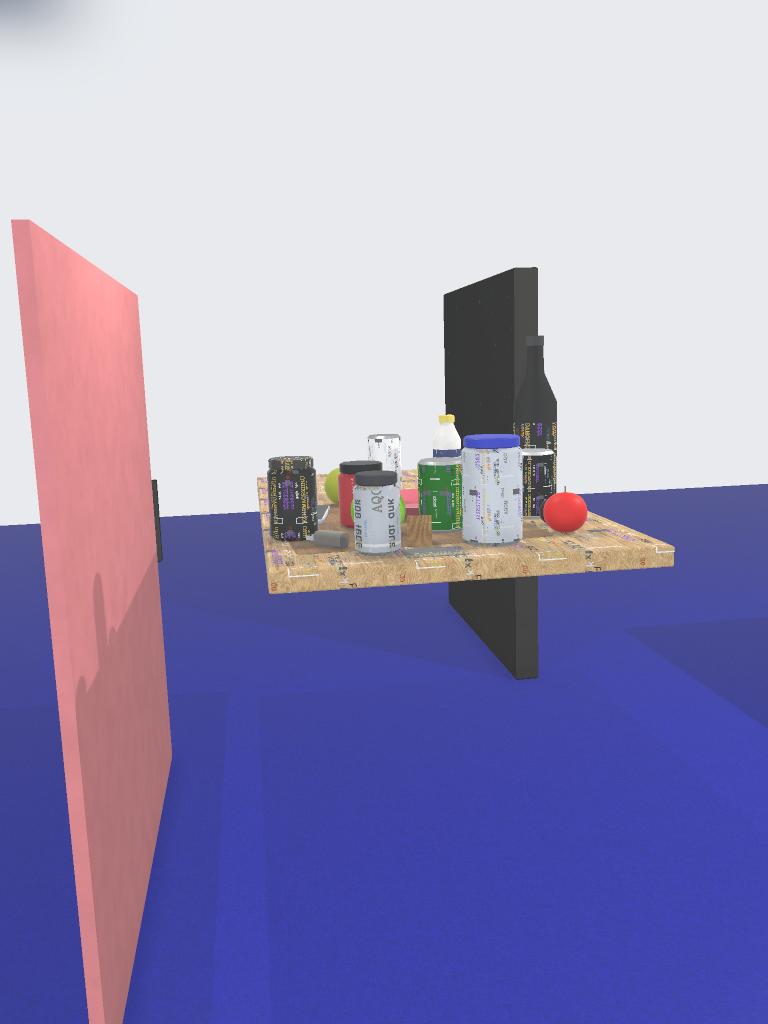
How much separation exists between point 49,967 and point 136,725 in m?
0.408

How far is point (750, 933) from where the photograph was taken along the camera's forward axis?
145.5 centimetres

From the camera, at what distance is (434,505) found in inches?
52.33

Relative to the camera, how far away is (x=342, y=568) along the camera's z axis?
1.129 metres

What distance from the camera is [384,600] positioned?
3.589 meters

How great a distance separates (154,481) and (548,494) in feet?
10.765

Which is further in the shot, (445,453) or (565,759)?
(565,759)

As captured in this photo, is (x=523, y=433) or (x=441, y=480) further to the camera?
(x=523, y=433)

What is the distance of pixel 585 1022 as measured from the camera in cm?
127.1

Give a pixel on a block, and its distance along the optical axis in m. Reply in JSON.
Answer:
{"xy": [419, 530], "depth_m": 1.242}

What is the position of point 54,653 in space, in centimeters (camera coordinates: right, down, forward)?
(-41.0, 17.6, 107.7)

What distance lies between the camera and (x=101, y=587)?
4.349 ft

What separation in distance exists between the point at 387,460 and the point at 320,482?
12.52 inches

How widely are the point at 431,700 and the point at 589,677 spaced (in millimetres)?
513

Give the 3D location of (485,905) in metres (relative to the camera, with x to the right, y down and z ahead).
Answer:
(0.182, 0.705, 1.552)

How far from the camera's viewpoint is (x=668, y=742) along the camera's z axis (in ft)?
7.172

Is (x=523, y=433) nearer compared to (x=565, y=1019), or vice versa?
(x=565, y=1019)

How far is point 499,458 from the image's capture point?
1.201 metres
